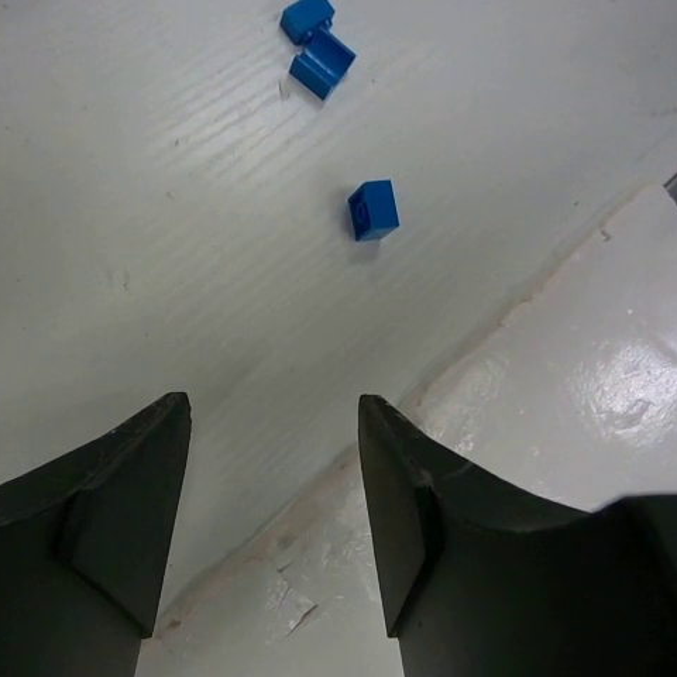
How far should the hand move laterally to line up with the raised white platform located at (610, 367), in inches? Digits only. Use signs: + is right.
+4.8

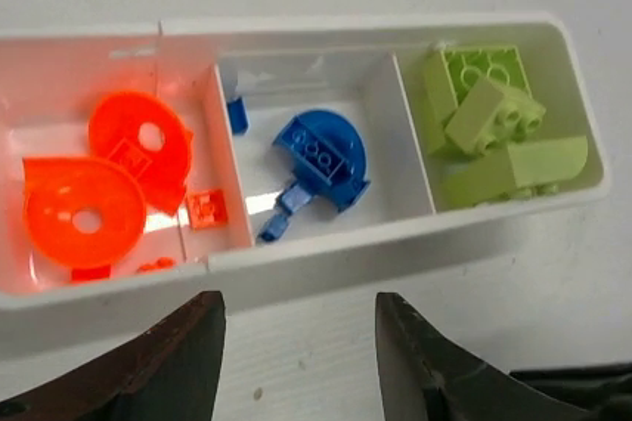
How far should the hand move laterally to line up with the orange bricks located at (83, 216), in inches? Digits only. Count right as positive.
-3.8

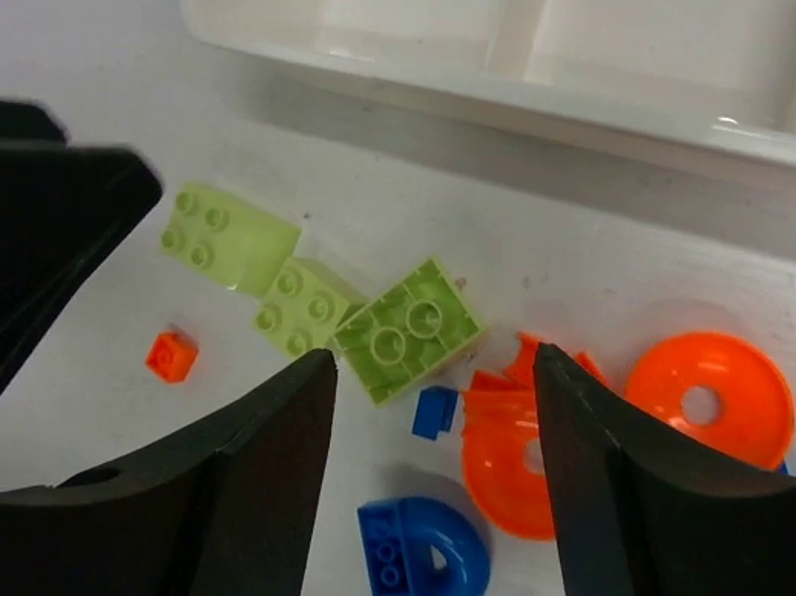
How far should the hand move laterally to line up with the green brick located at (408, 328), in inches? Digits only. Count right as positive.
-0.4

